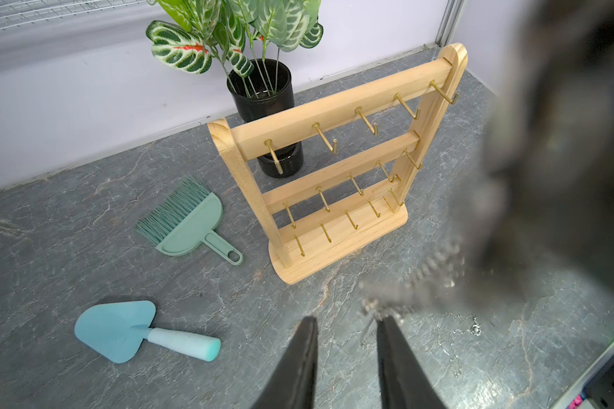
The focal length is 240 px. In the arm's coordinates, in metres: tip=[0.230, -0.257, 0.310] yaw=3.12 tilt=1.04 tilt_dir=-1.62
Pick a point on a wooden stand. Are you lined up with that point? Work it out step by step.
Wooden stand: pixel (331, 114)
Spot straight below the gripper: (332, 349)
Gap right in the image ≈ -0.008 m
Gap up in the image ≈ 0.147 m
Image right, in the arm's axes = (cos(yaw), sin(yaw)) = (cos(3.12), sin(3.12)) = (-1.000, 0.022)
Image up, in the arm's axes = (-sin(yaw), cos(yaw)) = (-0.022, -1.000)
Move = gap right × image right + gap up × image up = -0.008 × (-1.000, 0.022) + 0.147 × (-0.022, -1.000) = (0.005, -0.147) m
New position = tip + move = (0.230, -0.257) + (0.005, -0.147) = (0.235, -0.404) m
Length of the move = √(0.005² + (-0.147)²) = 0.147 m
Lined up (within 0.02 m)? 0.147 ≥ 0.02, so no
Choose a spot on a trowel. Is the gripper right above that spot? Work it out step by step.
Trowel: pixel (117, 329)
Spot straight below the gripper: (332, 349)
Gap right in the image ≈ -0.306 m
Gap up in the image ≈ 0.021 m
Image right, in the arm's axes = (cos(yaw), sin(yaw)) = (cos(3.12), sin(3.12)) = (-1.000, 0.022)
Image up, in the arm's axes = (-sin(yaw), cos(yaw)) = (-0.022, -1.000)
Move = gap right × image right + gap up × image up = -0.306 × (-1.000, 0.022) + 0.021 × (-0.022, -1.000) = (0.306, -0.028) m
New position = tip + move = (0.230, -0.257) + (0.306, -0.028) = (0.536, -0.285) m
Length of the move = √(0.306² + (-0.028)²) = 0.307 m
Lined up (within 0.02 m)? 0.307 ≥ 0.02, so no
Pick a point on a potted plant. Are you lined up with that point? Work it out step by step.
Potted plant: pixel (260, 90)
Spot straight below the gripper: (332, 349)
Gap right in the image ≈ -0.126 m
Gap up in the image ≈ 0.332 m
Image right, in the arm's axes = (cos(yaw), sin(yaw)) = (cos(3.12), sin(3.12)) = (-1.000, 0.022)
Image up, in the arm's axes = (-sin(yaw), cos(yaw)) = (-0.022, -1.000)
Move = gap right × image right + gap up × image up = -0.126 × (-1.000, 0.022) + 0.332 × (-0.022, -1.000) = (0.119, -0.335) m
New position = tip + move = (0.230, -0.257) + (0.119, -0.335) = (0.349, -0.592) m
Length of the move = √(0.119² + (-0.335)²) = 0.356 m
Lined up (within 0.02 m)? 0.356 ≥ 0.02, so no
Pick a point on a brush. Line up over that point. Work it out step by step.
Brush: pixel (191, 222)
Spot straight below the gripper: (332, 349)
Gap right in the image ≈ -0.253 m
Gap up in the image ≈ 0.179 m
Image right, in the arm's axes = (cos(yaw), sin(yaw)) = (cos(3.12), sin(3.12)) = (-1.000, 0.022)
Image up, in the arm's axes = (-sin(yaw), cos(yaw)) = (-0.022, -1.000)
Move = gap right × image right + gap up × image up = -0.253 × (-1.000, 0.022) + 0.179 × (-0.022, -1.000) = (0.249, -0.185) m
New position = tip + move = (0.230, -0.257) + (0.249, -0.185) = (0.479, -0.442) m
Length of the move = √(0.249² + (-0.185)²) = 0.310 m
Lined up before moving (within 0.02 m)? 0.310 ≥ 0.02, so no
